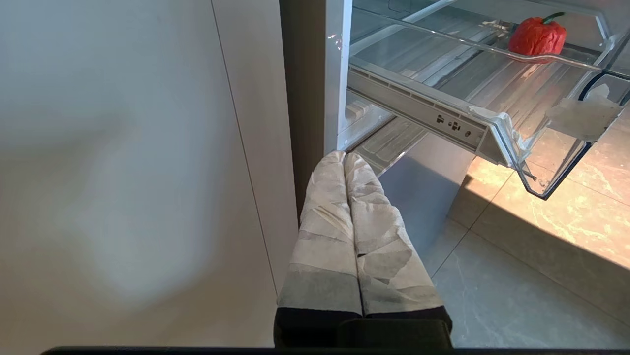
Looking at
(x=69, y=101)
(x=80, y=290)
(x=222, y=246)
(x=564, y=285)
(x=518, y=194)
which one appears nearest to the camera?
(x=69, y=101)

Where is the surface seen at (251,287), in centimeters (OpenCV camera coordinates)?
(-9.7, 15.7, 47.0)

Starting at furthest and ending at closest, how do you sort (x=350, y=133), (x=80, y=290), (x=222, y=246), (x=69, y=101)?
(x=350, y=133), (x=222, y=246), (x=80, y=290), (x=69, y=101)

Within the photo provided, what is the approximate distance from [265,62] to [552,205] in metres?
1.504

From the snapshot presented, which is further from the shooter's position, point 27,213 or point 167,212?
point 167,212

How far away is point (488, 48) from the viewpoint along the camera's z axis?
545 mm

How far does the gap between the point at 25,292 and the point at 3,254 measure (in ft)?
0.126

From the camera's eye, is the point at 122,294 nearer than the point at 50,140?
No

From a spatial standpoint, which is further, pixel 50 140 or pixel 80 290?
pixel 80 290

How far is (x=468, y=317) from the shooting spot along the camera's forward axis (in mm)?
1054

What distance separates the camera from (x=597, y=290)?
3.648 ft

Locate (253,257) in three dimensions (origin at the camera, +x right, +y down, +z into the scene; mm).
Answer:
(-86, 103, 431)

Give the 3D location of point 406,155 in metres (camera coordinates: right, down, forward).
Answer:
(0.130, -0.038, 0.463)

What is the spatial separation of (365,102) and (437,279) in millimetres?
906

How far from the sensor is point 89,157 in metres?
0.208

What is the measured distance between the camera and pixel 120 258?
0.264m

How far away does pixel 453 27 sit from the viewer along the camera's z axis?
2.058ft

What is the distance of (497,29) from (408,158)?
1.310 feet

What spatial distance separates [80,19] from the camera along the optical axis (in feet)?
0.570

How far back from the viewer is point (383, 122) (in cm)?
49.3

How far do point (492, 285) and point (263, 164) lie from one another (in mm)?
1103

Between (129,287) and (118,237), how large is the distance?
63 mm

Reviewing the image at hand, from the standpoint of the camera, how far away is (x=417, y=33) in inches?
22.75
